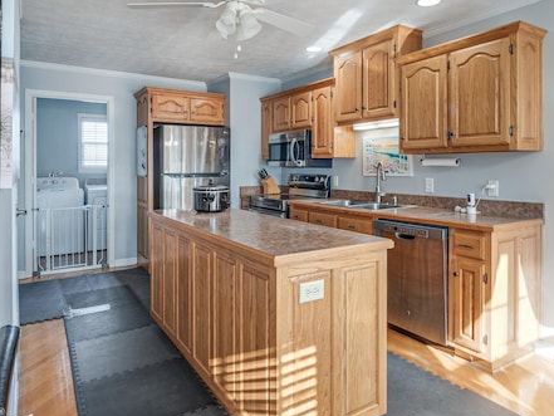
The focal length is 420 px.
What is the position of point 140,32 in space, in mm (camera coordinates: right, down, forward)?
(-1192, -1544, 3813)

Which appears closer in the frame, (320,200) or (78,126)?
(320,200)

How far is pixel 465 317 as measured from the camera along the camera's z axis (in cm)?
274

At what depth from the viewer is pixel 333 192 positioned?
4893mm

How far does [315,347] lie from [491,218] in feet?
5.99

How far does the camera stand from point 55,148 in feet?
23.9

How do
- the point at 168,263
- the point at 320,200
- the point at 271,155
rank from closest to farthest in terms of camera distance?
the point at 168,263
the point at 320,200
the point at 271,155

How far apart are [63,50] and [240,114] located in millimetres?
2045

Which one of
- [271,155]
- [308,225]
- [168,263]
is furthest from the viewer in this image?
[271,155]

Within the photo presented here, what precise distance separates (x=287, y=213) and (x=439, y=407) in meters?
2.67

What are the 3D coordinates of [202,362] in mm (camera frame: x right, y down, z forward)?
(-432, 914, 2552)

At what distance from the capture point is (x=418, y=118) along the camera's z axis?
3311 millimetres

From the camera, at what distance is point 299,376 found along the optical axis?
5.93 feet

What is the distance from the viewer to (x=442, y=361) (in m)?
2.78

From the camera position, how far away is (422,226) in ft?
9.76

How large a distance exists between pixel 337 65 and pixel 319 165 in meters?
1.28

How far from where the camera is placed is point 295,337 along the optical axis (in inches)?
70.7

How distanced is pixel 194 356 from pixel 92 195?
4.59 m

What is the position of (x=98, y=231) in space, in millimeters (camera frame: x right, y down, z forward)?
(-2684, 361, 6646)

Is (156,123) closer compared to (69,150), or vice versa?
(156,123)

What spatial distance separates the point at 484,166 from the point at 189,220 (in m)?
2.25

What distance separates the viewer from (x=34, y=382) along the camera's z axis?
2.67 meters

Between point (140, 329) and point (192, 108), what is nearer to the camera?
point (140, 329)
